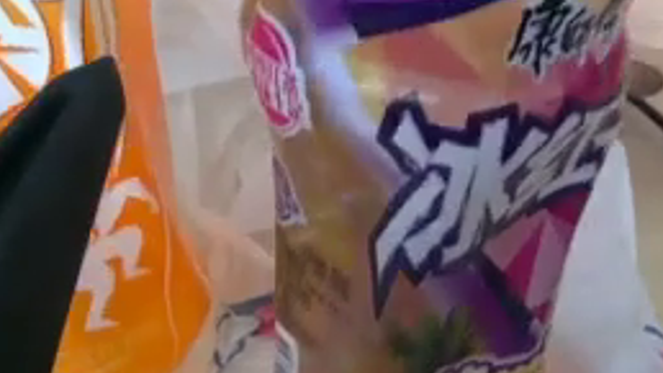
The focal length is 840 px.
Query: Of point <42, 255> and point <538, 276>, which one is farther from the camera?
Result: Point <538, 276>.
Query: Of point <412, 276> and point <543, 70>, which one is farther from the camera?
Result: Point <412, 276>.
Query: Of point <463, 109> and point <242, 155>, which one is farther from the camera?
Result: Point <242, 155>.
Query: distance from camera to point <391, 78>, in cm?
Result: Roughly 10.1cm.
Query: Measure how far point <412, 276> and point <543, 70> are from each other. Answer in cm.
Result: Roughly 3.7cm.
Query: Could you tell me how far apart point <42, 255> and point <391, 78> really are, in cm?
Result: Roughly 4.4cm.
